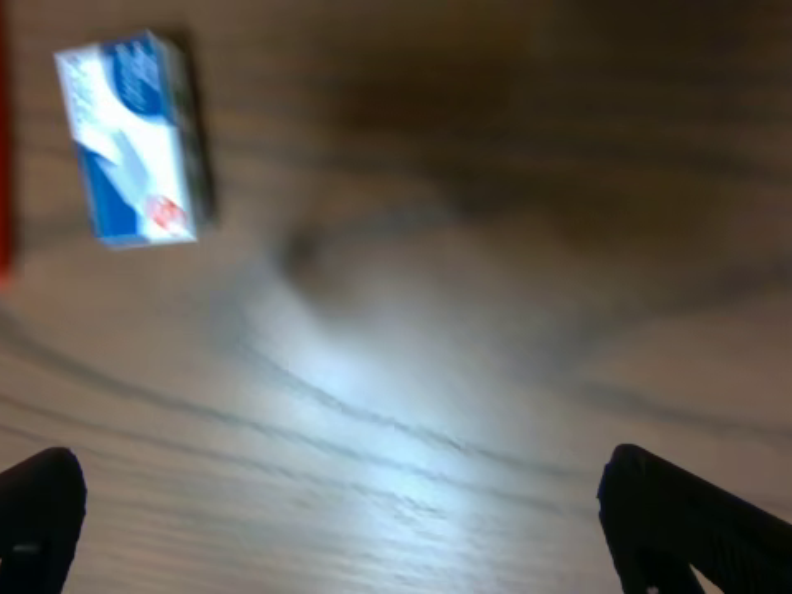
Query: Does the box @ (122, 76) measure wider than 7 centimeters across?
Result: nope
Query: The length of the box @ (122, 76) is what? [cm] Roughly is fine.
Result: 5 centimeters
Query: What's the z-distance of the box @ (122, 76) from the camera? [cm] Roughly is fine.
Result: 14 centimeters
